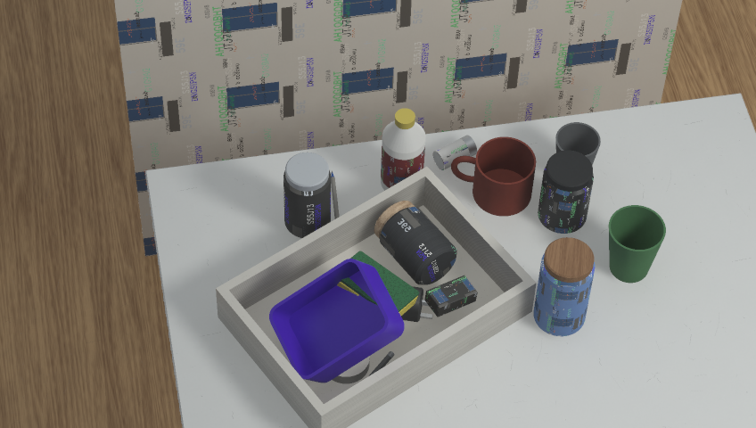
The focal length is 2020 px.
> Say the depth of the pen at 334,196. Use centimetres.
Its depth is about 308 centimetres.
> Please tell me the depth of the jar at 565,192 as seen from the camera. Use centimetres.
Estimated at 297 centimetres.
> Judging from the image, how far is the pen at 334,196 from point 291,356? Use centimetres.
Estimated: 33 centimetres.
